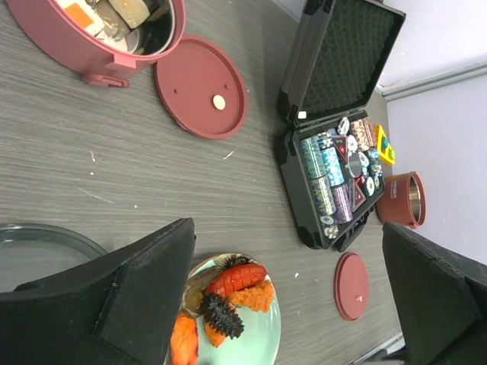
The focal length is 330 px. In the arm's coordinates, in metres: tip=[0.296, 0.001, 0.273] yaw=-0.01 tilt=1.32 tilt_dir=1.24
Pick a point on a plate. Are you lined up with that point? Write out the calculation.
Plate: pixel (249, 350)
Spot straight below the gripper: (70, 253)
Offset right in the picture ≈ 0.239 m
Offset up in the picture ≈ -0.114 m
Picture right, in the arm's axes = (cos(yaw), sin(yaw)) = (cos(-0.01), sin(-0.01)) = (1.000, -0.010)
Picture up, in the arm's axes = (-sin(yaw), cos(yaw)) = (0.010, 1.000)
Move = offset right × picture right + offset up × picture up = 0.239 × (1.000, -0.010) + (-0.114) × (0.010, 1.000) = (0.238, -0.116) m
Target = tip + move = (0.296, 0.001) + (0.238, -0.116) = (0.534, -0.115) m
Distance to move = √(0.238² + (-0.116)²) = 0.265 m
Lined up (within 0.02 m)? 0.265 ≥ 0.02, so no
